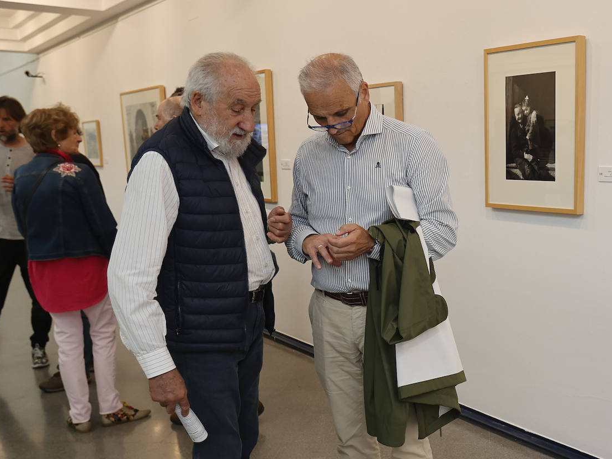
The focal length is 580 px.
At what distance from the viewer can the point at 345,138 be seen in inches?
83.0

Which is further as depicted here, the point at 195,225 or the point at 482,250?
the point at 482,250

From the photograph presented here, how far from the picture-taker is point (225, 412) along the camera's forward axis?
1.97 meters

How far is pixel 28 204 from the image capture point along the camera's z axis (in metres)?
3.26

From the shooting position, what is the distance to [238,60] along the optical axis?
1.95m

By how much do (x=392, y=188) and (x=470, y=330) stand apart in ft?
5.38

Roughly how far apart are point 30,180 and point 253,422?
1.97m

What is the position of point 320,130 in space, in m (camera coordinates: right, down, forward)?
(0.05, -0.36, 2.10)

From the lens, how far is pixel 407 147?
2065mm

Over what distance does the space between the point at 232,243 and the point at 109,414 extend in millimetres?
2155

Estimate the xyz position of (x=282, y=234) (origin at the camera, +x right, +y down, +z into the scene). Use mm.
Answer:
(-89, 20, 2164)

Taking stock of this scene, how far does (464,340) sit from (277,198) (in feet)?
6.76

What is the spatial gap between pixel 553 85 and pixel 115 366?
10.8 ft

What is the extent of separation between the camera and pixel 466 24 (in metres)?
3.08

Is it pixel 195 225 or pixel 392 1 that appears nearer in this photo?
pixel 195 225

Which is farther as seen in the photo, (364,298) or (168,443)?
(168,443)

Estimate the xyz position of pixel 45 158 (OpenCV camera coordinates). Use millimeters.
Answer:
(-1512, -412, 3310)

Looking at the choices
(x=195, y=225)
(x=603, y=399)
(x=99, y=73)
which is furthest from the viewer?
(x=99, y=73)

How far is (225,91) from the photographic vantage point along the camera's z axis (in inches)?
75.0

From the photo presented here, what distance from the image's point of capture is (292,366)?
4.38 metres

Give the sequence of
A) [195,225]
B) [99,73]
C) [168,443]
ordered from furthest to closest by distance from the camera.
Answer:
[99,73]
[168,443]
[195,225]

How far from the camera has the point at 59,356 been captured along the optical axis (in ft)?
11.2

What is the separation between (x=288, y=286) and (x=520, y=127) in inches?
96.6
